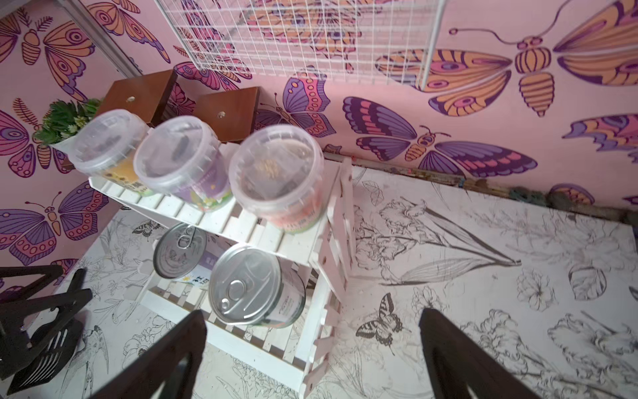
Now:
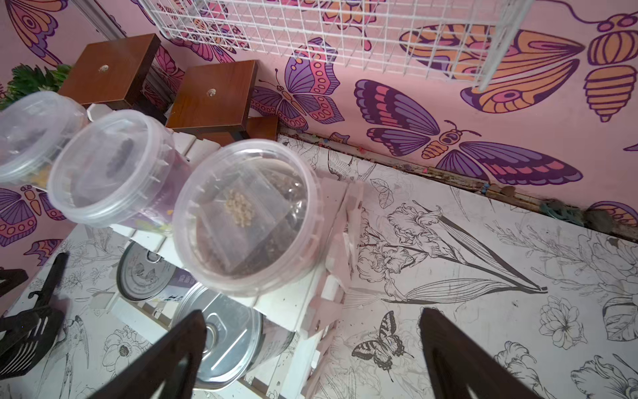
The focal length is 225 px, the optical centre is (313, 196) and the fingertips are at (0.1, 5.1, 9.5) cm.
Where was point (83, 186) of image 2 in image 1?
[155, 168]
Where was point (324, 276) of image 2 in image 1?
[327, 226]
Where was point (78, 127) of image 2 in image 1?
[143, 133]
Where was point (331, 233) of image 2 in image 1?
[331, 193]
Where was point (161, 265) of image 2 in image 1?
[191, 249]
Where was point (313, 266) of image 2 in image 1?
[319, 217]
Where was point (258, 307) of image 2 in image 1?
[279, 252]
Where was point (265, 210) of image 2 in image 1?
[287, 166]
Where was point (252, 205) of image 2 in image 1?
[278, 165]
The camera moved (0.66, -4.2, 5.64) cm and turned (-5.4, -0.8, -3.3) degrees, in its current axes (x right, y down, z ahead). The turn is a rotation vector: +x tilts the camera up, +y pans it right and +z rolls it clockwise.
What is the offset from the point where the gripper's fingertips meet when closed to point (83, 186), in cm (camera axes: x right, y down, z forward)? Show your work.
In image 1: (155, 168)
Lens distortion: small
Without the rotation = (155, 168) rotated by (5.4, 0.8, 3.3) degrees = (159, 137)
Parallax in x = 159 - 83 = 76 px
Pixels from centre = 159 - 313 = -154 px
Depth = (focal length * move right - pixels from centre * move ahead) / parallax = (225 * 0.66 - (-154) * 5.64) / 76 = (148.5 - (-868.56)) / 76 = 1017.06 / 76 = 13.4 cm
Right of the camera = (x - centre x) * depth / focal length = (83 - 313) * 13.4 / 225 = -13.7 cm
Down from the camera = (y - centre y) * depth / focal length = (186 - 196) * 13.4 / 225 = -0.6 cm
From the fingertips = (right, down, depth) - fingertips = (-13.7, -0.6, 13.4) - (0.1, 5.1, 9.5) = (-13.8, -5.7, 3.9) cm
Would the fingertips close on that exact spot? no
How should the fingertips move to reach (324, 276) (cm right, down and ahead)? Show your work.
In image 1: (327, 226)
Lens distortion: small
Without the rotation = (327, 226) rotated by (5.4, 0.8, 3.3) degrees = (329, 205)
Parallax in y = 205 - 276 = -71 px
Pixels from centre = 205 - 196 = 9 px
Depth = (focal length * move down - pixels from centre * move ahead) / parallax = (225 * (-4.2) - 9 * 5.64) / (-71) = (-945 - 50.76) / (-71) = -995.76 / (-71) = 14.0 cm
Right of the camera ≈ 0.7 cm
Down from the camera ≈ 4.7 cm
From the fingertips = (right, down, depth) - fingertips = (0.7, 4.7, 14.0) - (0.1, 5.1, 9.5) = (0.6, -0.4, 4.5) cm
Would the fingertips close on that exact spot? no
